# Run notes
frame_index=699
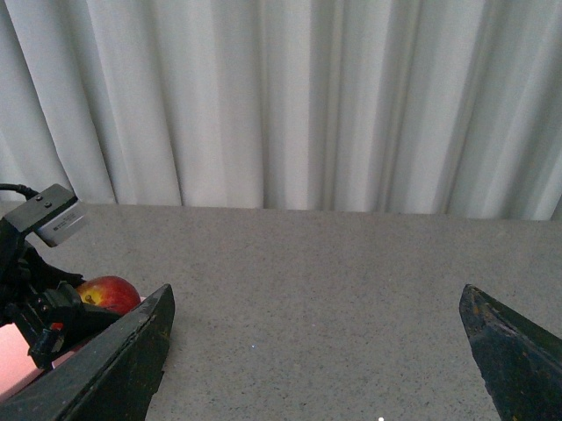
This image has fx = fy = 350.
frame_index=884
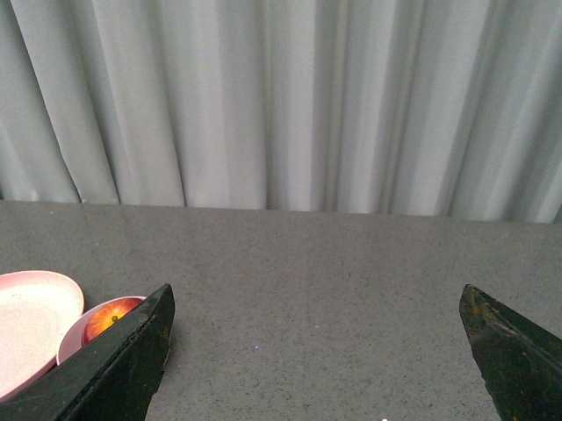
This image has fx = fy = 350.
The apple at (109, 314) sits 15.3 inches from the camera.
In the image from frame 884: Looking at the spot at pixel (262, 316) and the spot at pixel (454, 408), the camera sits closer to the spot at pixel (454, 408).
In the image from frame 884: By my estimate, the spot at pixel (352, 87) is 25.1 inches from the camera.
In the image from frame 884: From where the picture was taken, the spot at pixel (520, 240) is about 25.0 inches away.
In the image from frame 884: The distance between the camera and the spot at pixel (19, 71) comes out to 24.0 inches.
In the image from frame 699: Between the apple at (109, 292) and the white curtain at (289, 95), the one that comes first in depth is the apple.
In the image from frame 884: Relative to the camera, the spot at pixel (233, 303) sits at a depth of 19.7 inches.
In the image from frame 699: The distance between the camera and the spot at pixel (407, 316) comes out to 18.5 inches.
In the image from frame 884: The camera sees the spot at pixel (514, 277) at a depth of 21.4 inches.
